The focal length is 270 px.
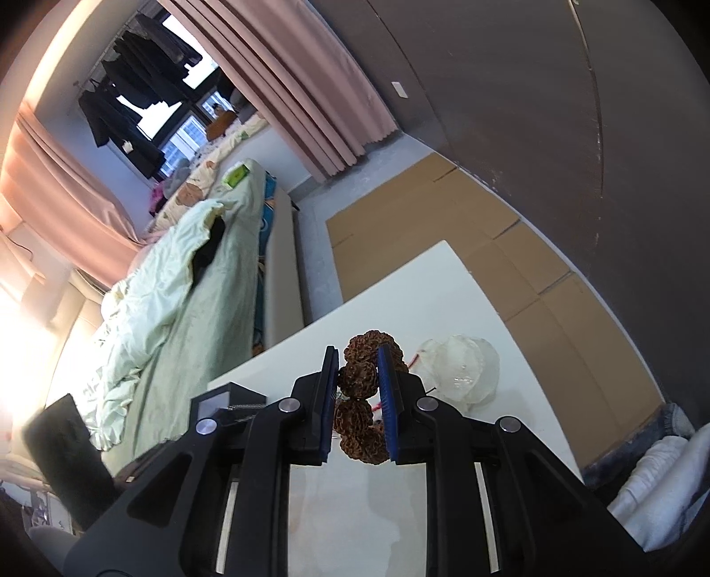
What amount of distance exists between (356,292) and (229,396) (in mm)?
757

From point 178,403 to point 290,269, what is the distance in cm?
69.3

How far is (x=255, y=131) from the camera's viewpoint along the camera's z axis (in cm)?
139.3

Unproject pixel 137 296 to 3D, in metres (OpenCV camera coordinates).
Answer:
(-1.064, 0.058, 1.016)

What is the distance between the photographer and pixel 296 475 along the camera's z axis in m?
0.237

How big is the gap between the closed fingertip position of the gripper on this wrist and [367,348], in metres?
0.010

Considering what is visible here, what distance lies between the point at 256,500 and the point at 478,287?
0.821ft

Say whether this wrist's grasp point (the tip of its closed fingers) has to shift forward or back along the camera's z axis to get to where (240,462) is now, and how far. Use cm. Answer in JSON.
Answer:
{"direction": "back", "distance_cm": 6.9}

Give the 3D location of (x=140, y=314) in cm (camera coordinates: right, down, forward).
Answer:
(-71.4, 10.0, 69.3)

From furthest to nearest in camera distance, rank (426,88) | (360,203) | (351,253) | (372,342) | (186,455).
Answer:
(360,203) → (351,253) → (426,88) → (372,342) → (186,455)

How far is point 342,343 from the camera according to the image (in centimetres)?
30.8

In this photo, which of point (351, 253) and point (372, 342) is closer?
point (372, 342)

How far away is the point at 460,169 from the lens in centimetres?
106.2

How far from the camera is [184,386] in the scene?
1.525 ft

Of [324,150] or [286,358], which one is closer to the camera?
[286,358]

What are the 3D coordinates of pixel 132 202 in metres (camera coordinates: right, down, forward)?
(-2.026, -0.740, 1.764)

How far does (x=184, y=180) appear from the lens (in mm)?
1715

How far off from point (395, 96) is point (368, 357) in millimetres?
1452

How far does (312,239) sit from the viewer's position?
1395 millimetres

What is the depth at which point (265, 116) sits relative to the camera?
1250 millimetres

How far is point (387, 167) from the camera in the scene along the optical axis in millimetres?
1412

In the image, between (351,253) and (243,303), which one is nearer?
(243,303)

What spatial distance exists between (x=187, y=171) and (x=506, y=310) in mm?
2321

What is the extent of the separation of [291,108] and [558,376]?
1619 mm

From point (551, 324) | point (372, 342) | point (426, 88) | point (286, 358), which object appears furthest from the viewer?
point (426, 88)

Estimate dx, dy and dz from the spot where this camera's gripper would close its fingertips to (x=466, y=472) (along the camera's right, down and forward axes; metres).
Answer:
(0.024, 0.006, -0.082)

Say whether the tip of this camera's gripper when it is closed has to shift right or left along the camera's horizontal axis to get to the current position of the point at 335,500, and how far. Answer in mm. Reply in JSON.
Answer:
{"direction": "left", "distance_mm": 20}
